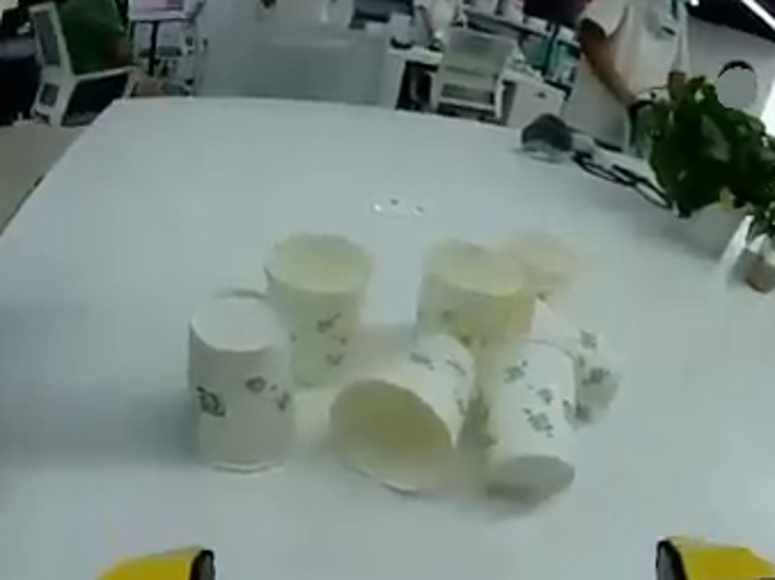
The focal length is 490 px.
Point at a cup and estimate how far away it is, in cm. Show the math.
Location: (402, 418)
Edges: (342, 390), (461, 423)
Size in pixels = sqrt((461 - 342)**2 + (423 - 390)**2) = 123 px
Real size ~ 6.6 cm
Distance = focal length * real size / size in pixels = 490 * 6.6 / 123 = 26.3 cm
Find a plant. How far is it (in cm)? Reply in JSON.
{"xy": [711, 154], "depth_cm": 66.6}
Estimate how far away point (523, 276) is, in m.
0.343
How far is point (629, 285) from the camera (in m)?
0.587
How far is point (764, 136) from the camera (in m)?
0.659
